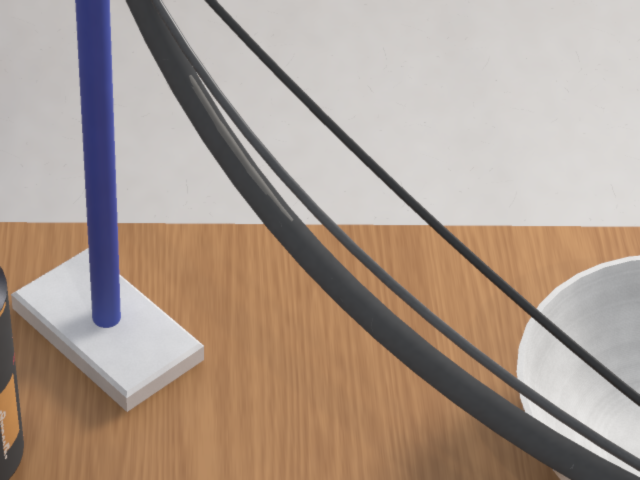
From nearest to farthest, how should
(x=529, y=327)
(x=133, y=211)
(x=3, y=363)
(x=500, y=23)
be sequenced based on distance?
(x=3, y=363) → (x=529, y=327) → (x=133, y=211) → (x=500, y=23)

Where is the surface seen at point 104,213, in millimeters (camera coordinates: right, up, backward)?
(-105, 13, -784)

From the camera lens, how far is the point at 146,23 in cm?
67.0

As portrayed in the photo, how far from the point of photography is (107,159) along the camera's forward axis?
29.96 inches

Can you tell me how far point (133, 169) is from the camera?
7.577 ft

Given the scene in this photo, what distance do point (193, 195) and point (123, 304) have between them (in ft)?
4.69

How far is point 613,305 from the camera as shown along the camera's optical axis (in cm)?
84.8

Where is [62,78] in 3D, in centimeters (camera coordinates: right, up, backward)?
(-38.9, 24.4, -244.1)

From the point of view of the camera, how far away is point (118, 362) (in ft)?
2.71

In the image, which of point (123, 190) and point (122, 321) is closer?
point (122, 321)

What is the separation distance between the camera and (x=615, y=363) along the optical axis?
0.85m

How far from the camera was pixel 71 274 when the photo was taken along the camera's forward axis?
2.849 feet

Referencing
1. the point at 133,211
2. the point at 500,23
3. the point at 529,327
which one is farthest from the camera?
the point at 500,23

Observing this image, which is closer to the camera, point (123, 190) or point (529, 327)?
point (529, 327)

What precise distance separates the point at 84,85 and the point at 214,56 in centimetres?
178.6

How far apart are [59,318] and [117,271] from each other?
0.162 ft

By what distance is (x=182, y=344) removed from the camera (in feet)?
2.75

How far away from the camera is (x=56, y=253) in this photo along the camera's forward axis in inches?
35.40

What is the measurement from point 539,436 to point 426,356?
0.06 metres

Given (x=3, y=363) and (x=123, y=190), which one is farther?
(x=123, y=190)

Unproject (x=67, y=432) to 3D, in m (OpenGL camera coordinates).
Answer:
(-0.127, -0.097, -0.812)

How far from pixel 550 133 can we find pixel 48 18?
0.80 m
